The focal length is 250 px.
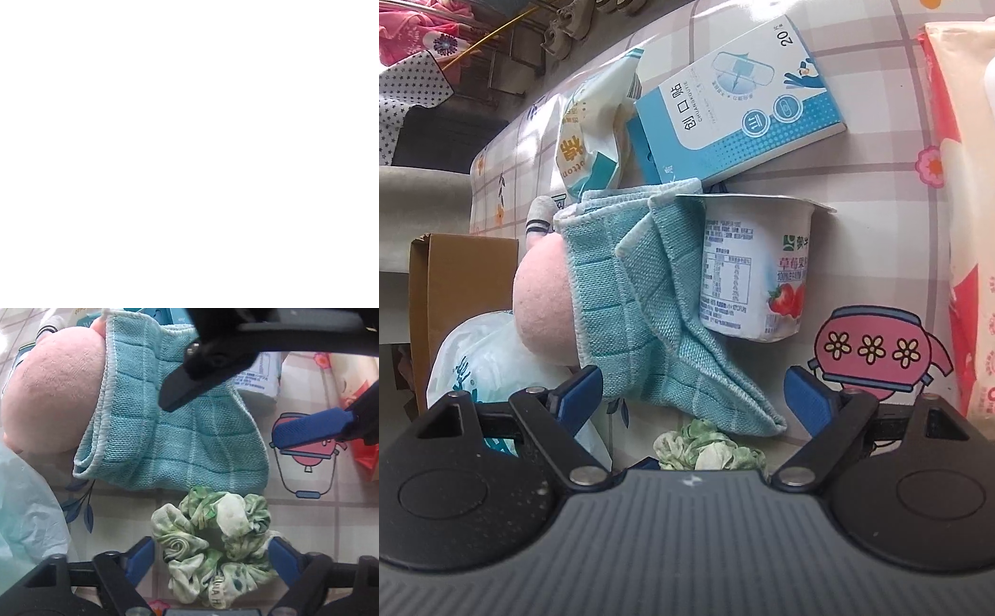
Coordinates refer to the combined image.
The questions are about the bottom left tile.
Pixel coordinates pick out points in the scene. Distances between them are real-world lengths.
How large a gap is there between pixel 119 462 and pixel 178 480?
0.147 feet

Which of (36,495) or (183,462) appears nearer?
(36,495)

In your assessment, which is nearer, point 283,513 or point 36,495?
point 36,495

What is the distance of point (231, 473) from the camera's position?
171 millimetres

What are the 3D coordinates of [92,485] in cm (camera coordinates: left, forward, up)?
(7.7, 18.5, -1.8)

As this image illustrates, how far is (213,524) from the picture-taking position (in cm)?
14.2

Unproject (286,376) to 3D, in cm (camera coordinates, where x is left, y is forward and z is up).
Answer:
(-8.8, 21.1, 8.2)

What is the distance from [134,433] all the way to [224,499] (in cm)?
6.9

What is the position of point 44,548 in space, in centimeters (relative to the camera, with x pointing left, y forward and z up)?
(9.3, 13.1, -5.2)

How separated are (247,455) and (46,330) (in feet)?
0.617

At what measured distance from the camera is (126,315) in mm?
154

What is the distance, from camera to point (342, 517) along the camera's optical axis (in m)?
0.177

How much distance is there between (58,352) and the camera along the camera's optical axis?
13.5cm

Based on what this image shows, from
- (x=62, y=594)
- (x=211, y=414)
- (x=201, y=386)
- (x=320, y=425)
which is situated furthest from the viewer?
(x=211, y=414)

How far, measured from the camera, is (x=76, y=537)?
175 millimetres

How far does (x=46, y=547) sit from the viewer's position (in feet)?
0.433

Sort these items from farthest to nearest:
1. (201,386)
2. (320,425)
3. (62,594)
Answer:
(320,425) → (201,386) → (62,594)

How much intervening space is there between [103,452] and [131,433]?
0.071 feet

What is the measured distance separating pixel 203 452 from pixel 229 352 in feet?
0.358

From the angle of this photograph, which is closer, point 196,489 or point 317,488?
point 196,489

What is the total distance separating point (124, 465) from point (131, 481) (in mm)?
19

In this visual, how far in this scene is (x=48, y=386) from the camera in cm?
13.3

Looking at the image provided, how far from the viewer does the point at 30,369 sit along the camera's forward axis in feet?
0.427
